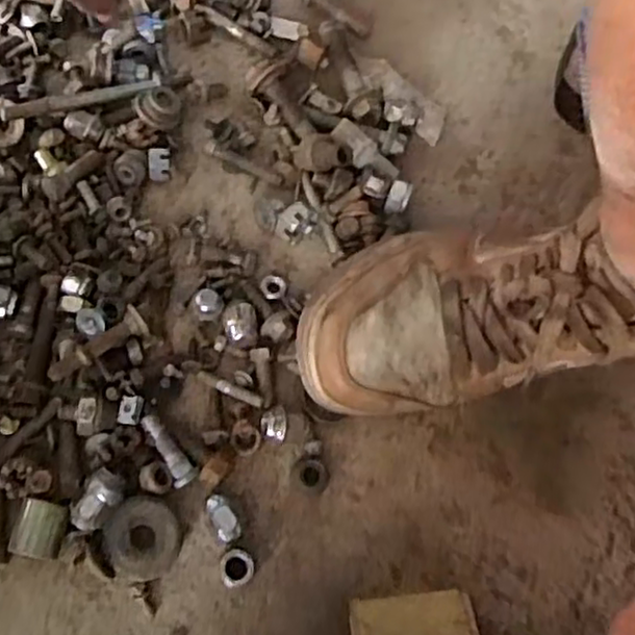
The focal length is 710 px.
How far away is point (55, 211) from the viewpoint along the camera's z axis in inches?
17.59

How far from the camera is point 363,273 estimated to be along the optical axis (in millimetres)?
432

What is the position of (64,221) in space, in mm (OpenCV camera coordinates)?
(-165, -63, 450)

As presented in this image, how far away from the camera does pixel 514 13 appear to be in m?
0.58

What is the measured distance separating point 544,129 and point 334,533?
0.33 m

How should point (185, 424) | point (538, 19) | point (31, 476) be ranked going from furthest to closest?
point (538, 19) > point (185, 424) > point (31, 476)

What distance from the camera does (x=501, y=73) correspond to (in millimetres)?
560

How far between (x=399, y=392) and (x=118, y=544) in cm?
17.7

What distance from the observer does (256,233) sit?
19.19 inches

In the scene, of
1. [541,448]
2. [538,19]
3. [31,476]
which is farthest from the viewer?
[538,19]

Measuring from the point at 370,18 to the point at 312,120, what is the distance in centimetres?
11.3

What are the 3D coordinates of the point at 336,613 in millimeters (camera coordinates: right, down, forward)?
(10, 169, 416)

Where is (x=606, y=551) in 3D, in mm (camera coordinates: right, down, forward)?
(170, 139, 452)

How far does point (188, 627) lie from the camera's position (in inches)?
15.54

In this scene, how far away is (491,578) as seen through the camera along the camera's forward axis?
434 mm

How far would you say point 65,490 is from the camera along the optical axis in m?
0.40

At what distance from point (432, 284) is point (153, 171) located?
19.9 centimetres

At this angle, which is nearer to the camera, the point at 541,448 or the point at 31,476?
the point at 31,476

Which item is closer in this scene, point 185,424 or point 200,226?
point 185,424

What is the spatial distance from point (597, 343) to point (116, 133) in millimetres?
329

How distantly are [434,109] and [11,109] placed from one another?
0.30m

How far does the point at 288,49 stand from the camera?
1.758 ft
